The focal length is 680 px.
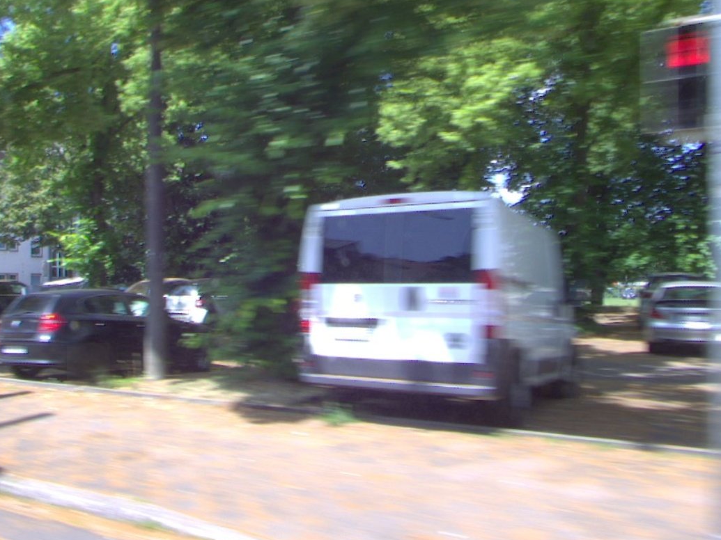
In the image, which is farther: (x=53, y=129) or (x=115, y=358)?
(x=53, y=129)

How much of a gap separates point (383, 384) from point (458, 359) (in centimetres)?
74

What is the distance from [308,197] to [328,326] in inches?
74.9

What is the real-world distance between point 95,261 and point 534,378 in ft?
71.5

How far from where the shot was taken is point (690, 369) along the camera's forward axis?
1244 cm

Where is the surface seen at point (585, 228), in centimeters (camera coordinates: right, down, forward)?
(537, -96, 1725)

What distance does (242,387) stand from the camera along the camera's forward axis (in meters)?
8.59

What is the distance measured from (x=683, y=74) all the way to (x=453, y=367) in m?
3.24

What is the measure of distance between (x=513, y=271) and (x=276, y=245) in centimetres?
306

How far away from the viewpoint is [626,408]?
886cm

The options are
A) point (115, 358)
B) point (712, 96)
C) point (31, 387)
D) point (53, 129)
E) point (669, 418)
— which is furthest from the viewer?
point (53, 129)

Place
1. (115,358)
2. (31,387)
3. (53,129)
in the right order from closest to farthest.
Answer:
(31,387)
(115,358)
(53,129)

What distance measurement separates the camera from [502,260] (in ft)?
21.0

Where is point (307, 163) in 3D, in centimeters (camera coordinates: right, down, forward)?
(-57, -109, 725)

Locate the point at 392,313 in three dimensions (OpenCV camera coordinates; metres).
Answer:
(0.29, 0.41, 6.66)

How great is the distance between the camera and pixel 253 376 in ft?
33.4

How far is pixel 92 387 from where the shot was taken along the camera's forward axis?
9395mm

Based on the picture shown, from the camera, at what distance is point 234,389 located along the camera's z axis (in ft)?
27.8

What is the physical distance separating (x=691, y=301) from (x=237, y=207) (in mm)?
9993

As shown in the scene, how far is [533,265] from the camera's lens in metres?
7.60

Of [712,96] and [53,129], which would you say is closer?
[712,96]

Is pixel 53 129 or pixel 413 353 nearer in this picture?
pixel 413 353

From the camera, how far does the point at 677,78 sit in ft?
12.7
